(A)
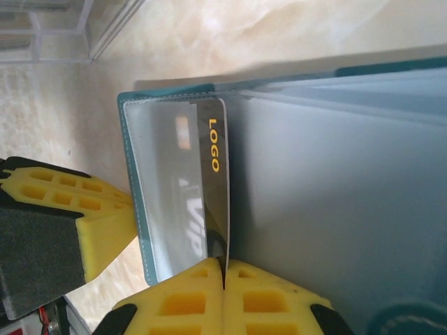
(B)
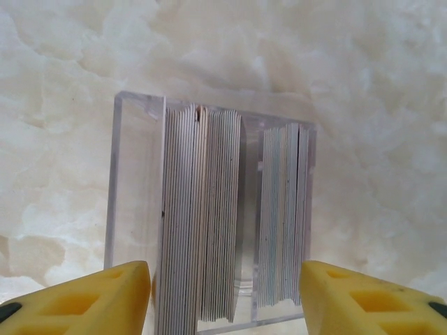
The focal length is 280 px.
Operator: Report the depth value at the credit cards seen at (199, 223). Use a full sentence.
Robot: The camera's distance to the credit cards seen at (199, 223) comes out to 10.3 cm.
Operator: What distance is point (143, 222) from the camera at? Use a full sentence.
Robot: Looking through the camera, point (143, 222) is about 16.9 cm away.
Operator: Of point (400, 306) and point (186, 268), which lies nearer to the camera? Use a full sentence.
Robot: Between point (186, 268) and point (400, 306), the nearer to the camera turns out to be point (400, 306).
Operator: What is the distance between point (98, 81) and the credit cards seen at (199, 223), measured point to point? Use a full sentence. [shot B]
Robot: The distance of point (98, 81) from the credit cards seen at (199, 223) is about 11.9 cm.
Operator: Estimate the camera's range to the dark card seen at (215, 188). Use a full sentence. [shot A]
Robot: By my estimate, the dark card seen at (215, 188) is 9.4 cm from the camera.
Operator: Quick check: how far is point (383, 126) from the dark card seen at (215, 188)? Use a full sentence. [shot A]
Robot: A straight line from point (383, 126) to the dark card seen at (215, 188) would be 5.3 cm long.
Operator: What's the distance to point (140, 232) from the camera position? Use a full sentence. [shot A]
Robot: The camera's distance to point (140, 232) comes out to 13.9 cm.
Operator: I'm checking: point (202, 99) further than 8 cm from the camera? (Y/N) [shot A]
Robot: Y
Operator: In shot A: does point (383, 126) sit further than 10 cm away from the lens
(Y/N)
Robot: N
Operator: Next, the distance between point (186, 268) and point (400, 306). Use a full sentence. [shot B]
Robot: The distance from point (186, 268) to point (400, 306) is 6.4 cm.
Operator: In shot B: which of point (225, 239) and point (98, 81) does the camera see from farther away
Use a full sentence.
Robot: For point (225, 239) versus point (98, 81), the deeper object is point (98, 81).
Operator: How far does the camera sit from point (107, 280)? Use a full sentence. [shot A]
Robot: By my estimate, point (107, 280) is 21.1 cm from the camera.
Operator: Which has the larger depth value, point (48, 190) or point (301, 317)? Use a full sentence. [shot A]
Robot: Between point (48, 190) and point (301, 317), the one lying at greater depth is point (48, 190).
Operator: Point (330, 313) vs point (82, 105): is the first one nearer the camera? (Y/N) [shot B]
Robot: Y
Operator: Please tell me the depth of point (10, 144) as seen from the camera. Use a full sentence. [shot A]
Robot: The range from the camera to point (10, 144) is 37.6 cm.
